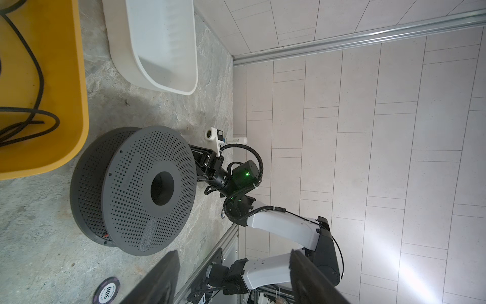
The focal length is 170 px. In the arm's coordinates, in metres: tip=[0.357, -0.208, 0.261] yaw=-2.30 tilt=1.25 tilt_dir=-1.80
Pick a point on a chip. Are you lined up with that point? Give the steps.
Chip: at (106, 291)
Spot straight below the gripper: (11, 215)
Error right in the picture ~ 0.099 m
Error up in the picture ~ -0.141 m
Picture right, in the arm's axes = (cos(yaw), sin(yaw)) = (cos(-2.30), sin(-2.30)) = (-0.666, -0.746)
Picture up, in the arm's axes = (-sin(yaw), cos(yaw)) = (0.746, -0.666)
Move = error right * picture right + error up * picture up = 0.099 * (-0.666, -0.746) + (-0.141) * (0.746, -0.666) = (-0.171, 0.020) m
Goal = tip + move = (0.357, -0.208) + (-0.171, 0.020) = (0.186, -0.188) m
Distance to move = sqrt((-0.171)**2 + 0.020**2) = 0.172 m
Lined up (within 0.02 m)? 0.172 >= 0.02, so no
